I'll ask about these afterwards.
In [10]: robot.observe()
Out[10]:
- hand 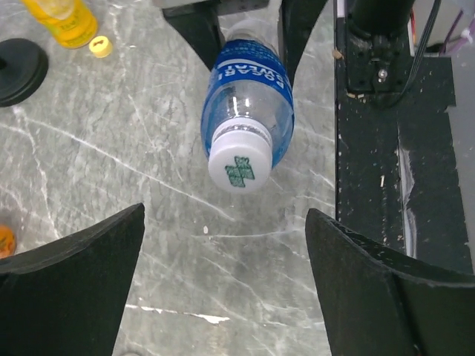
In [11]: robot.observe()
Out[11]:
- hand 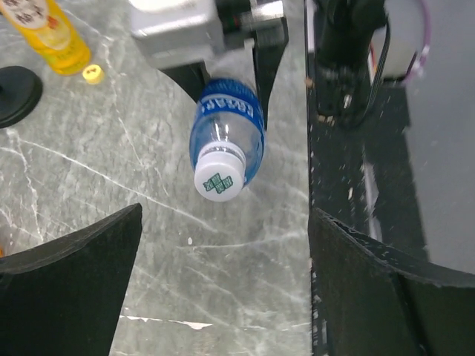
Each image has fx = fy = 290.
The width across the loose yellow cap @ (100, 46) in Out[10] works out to 3.0 cm.
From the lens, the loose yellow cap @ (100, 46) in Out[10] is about 41.2 cm away.
